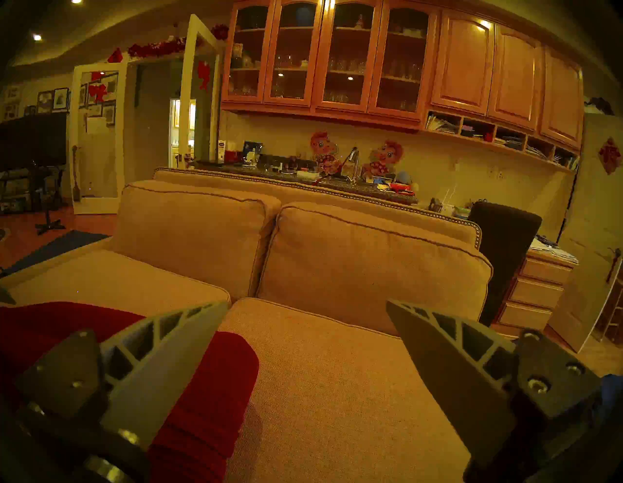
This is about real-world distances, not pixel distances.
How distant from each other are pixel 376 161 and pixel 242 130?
1.346m

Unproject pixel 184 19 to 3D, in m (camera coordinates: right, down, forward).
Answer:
(-1.348, -2.424, 2.081)

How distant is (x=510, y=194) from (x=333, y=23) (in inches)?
80.57

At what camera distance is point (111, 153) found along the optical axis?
109.74 inches

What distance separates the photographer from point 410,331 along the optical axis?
0.090 m

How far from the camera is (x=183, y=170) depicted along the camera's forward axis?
1019 millimetres

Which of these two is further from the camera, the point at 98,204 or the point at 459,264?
the point at 98,204

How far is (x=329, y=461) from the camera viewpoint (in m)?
0.268

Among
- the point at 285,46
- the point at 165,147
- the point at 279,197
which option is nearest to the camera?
the point at 279,197

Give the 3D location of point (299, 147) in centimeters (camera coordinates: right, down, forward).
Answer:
(-7.5, -87.0, 222.0)

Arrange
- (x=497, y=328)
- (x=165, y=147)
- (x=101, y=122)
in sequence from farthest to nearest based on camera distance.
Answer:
(x=165, y=147) > (x=101, y=122) > (x=497, y=328)

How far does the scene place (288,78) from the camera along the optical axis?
181.6 centimetres

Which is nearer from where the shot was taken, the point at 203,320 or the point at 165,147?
the point at 203,320

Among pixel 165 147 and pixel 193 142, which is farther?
pixel 165 147

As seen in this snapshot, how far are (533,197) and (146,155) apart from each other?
4676 mm

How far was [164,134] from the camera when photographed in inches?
134.36

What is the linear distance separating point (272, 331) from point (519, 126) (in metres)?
2.140

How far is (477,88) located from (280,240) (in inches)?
72.82

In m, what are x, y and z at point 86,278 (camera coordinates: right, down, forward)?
(-0.606, 0.107, 0.558)

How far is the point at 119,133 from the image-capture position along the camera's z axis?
8.695 feet

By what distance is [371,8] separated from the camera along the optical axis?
1485mm

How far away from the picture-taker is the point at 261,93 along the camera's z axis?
186.7 centimetres

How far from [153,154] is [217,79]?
1932 millimetres
